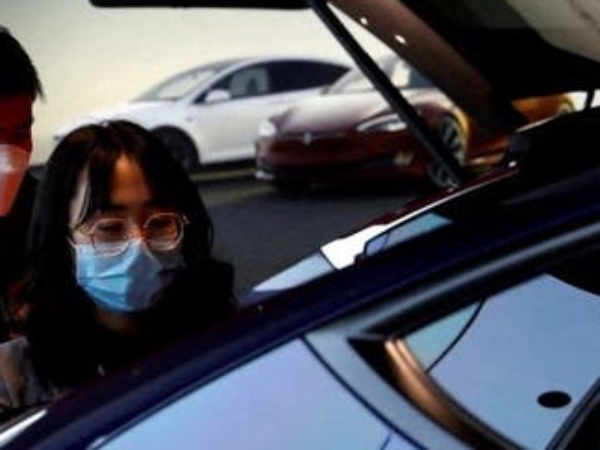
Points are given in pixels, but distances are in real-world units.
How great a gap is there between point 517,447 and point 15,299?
1141mm

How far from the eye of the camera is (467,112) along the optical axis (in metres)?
2.09

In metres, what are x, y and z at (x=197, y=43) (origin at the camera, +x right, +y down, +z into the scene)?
(-0.26, -0.45, 4.11)

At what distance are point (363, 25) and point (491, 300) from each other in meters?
0.64

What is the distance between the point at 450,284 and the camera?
138 centimetres

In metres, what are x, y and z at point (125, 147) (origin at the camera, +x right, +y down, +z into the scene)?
(-0.24, -0.11, 2.30)

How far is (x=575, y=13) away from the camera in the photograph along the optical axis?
7.90 feet

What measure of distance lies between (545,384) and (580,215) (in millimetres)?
447

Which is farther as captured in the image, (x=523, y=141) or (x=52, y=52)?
(x=52, y=52)

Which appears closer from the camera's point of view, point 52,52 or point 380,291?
point 380,291

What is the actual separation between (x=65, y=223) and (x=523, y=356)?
0.80 m

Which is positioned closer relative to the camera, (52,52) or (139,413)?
(139,413)

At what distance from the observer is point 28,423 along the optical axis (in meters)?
1.56

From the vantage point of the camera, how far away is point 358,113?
4.00 m

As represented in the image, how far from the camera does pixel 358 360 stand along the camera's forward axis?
1.40m

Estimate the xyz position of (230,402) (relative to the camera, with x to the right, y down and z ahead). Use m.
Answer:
(-0.06, 0.15, 1.43)

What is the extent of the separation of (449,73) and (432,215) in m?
0.55

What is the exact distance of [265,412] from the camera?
142 cm

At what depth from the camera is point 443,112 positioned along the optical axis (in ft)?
13.2

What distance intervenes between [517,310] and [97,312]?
78 centimetres

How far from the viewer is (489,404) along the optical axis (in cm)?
150
